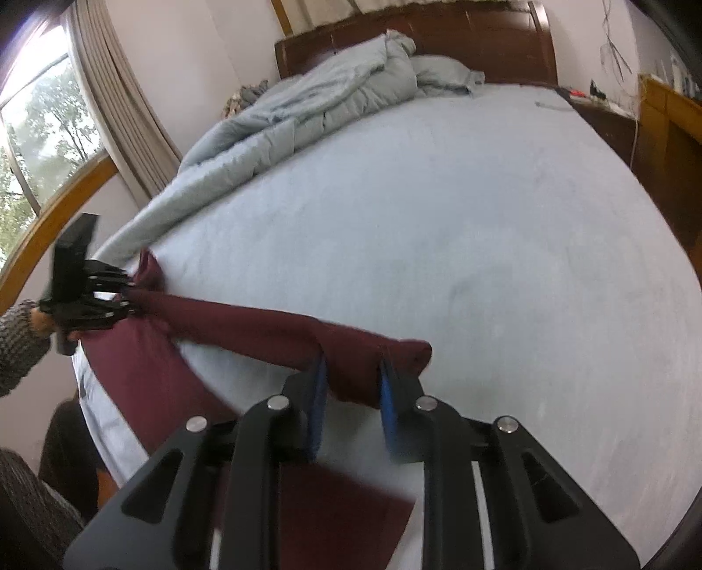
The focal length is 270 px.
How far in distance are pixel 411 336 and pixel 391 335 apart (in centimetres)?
2.5

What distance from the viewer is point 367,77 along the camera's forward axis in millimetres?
859

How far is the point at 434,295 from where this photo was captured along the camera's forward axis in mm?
320

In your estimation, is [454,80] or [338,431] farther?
[454,80]

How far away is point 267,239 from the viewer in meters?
0.557

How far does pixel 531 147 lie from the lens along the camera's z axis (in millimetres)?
497

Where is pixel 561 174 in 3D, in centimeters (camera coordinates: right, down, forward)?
(43.9, -24.0, 40.0)

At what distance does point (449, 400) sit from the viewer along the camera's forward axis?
22.5cm

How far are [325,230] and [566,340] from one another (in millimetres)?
430

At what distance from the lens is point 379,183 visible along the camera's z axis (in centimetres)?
55.6

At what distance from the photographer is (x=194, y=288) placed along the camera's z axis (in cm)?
52.4

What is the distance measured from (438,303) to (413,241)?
13.1cm

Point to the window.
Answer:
(39, 131)

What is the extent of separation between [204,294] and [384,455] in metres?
0.458

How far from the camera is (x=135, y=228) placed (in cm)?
72.4

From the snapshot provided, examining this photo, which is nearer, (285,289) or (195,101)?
(285,289)

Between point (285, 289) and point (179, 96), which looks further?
point (179, 96)

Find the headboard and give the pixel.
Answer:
[438, 39]

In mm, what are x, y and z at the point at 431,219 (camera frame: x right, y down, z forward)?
(132, -115, 426)
